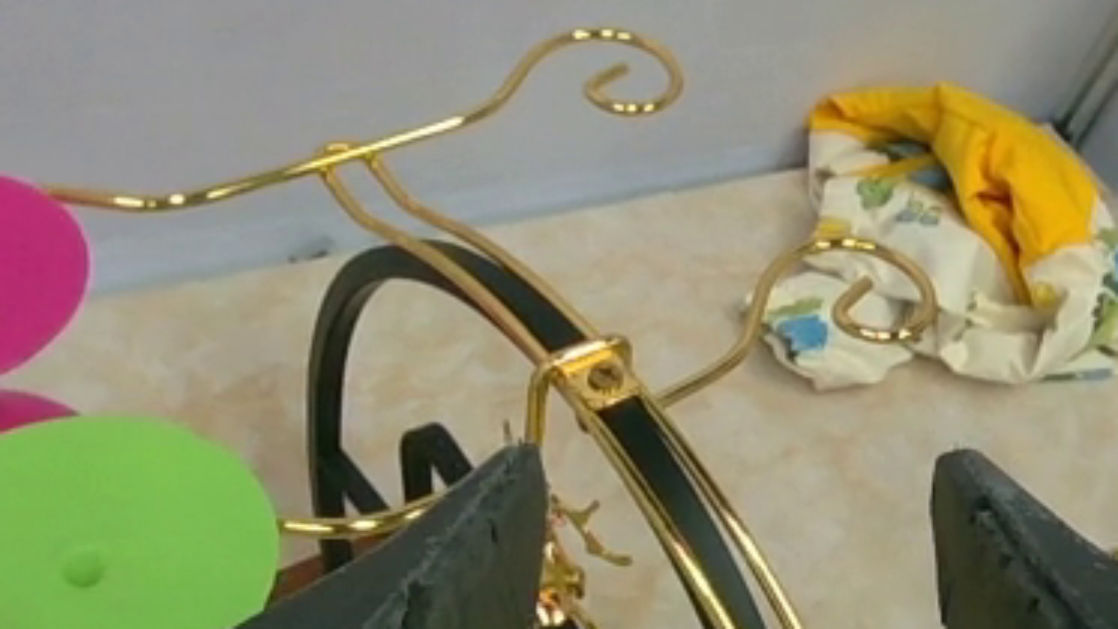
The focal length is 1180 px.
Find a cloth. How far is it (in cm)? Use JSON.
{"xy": [936, 175], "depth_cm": 76.2}
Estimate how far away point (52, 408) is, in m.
0.342
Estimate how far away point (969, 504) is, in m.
0.126
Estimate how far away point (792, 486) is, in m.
0.640
